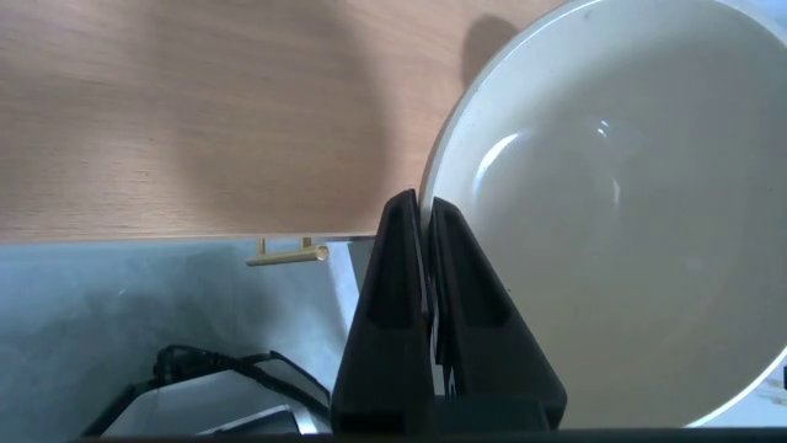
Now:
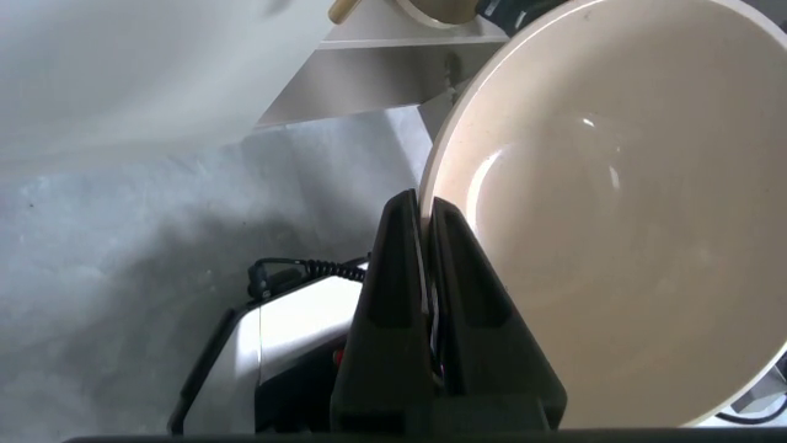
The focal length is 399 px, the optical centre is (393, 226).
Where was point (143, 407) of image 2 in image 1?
out of view
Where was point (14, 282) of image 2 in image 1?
out of view
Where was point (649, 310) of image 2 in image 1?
out of view
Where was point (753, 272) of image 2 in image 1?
out of view
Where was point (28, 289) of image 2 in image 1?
out of view
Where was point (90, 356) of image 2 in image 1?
out of view
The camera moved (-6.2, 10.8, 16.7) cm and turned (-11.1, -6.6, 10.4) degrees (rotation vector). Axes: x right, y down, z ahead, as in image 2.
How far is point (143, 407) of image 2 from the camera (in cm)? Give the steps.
In image 1: out of view, so can't triangulate
Estimated depth ≈ 65.5 cm
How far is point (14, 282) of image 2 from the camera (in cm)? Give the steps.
In image 1: out of view, so can't triangulate
Estimated depth ≈ 56.7 cm
